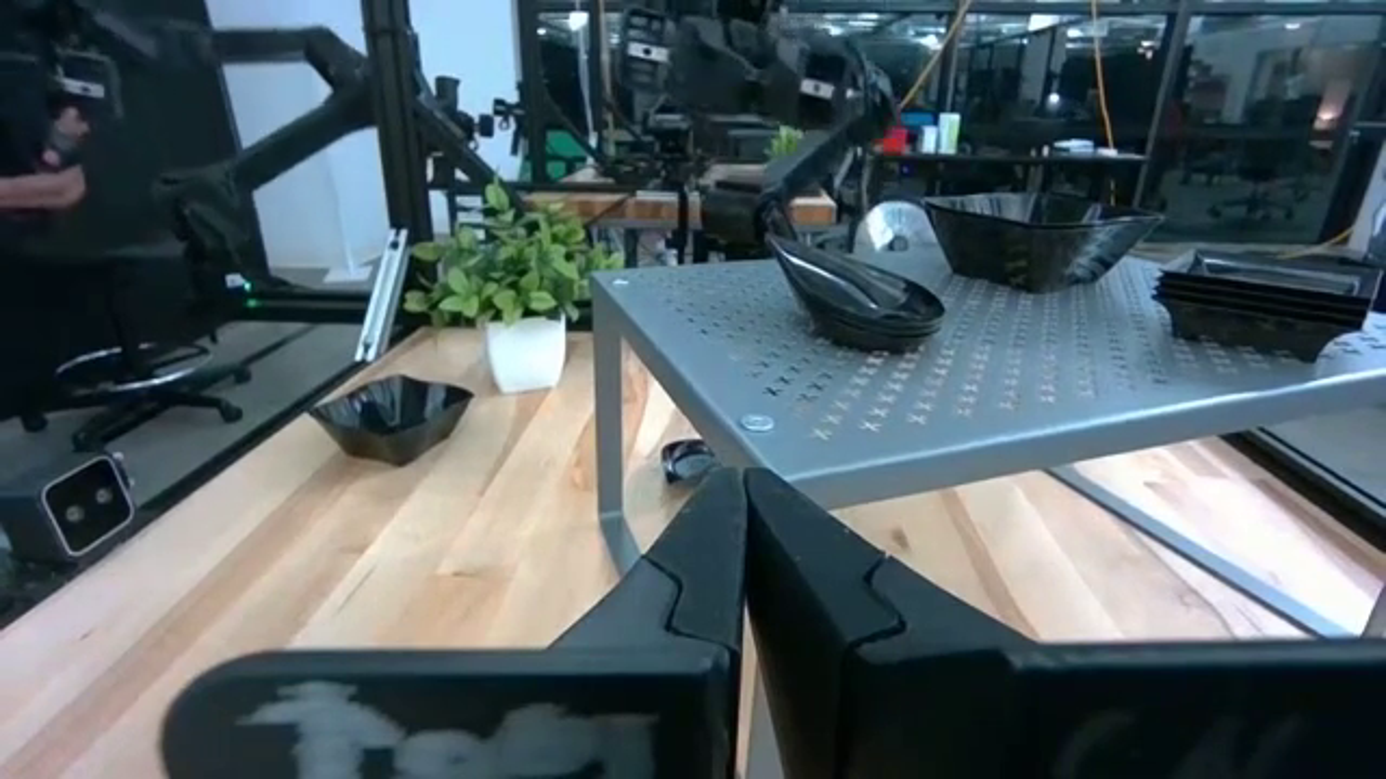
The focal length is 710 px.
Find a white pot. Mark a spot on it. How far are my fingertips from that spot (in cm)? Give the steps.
Where the fingertips would meet: pixel (758, 511), depth ≈ 10.9 cm
White pot: pixel (527, 345), depth ≈ 58.0 cm
Ahead = object depth - fingertip depth = 58.0 - 10.9 = 47.1 cm
Right of the fingertips ≈ -14.5 cm
Down from the fingertips ≈ -5.6 cm
Total distance = √(ahead² + right² + down²) = √(47.1² + (-14.5)² + (-5.6)²) = 49.6 cm
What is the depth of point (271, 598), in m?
0.357
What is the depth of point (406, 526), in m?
0.418
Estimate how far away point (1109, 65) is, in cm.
404.6
